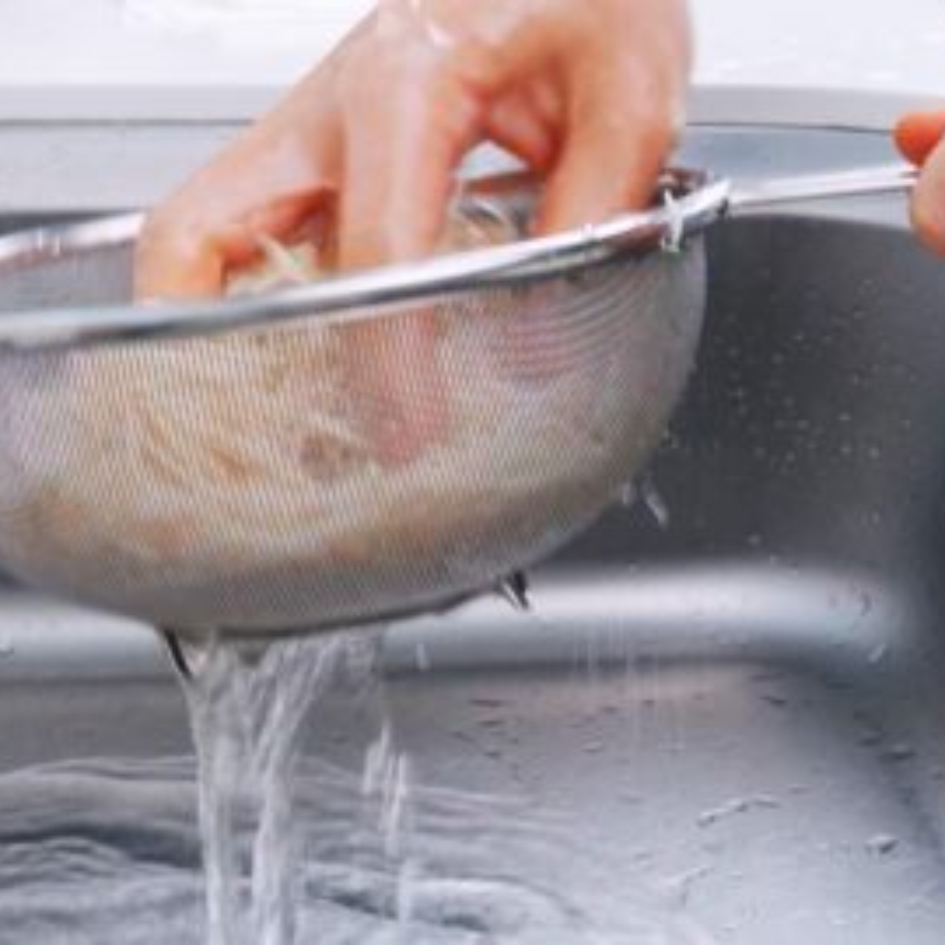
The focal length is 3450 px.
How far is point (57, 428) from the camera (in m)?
0.791
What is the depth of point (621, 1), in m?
0.827
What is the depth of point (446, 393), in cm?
79.6
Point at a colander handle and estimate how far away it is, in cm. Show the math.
Pixel: (820, 187)
Edges: (726, 201), (915, 176)
Span in the image = sqrt((915 - 726)^2 + (201 - 176)^2) = 191 px
Real span ≈ 4.4 cm
Depth = focal length * real span / span in the image = 3450 * 4.4 / 191 = 79.5 cm
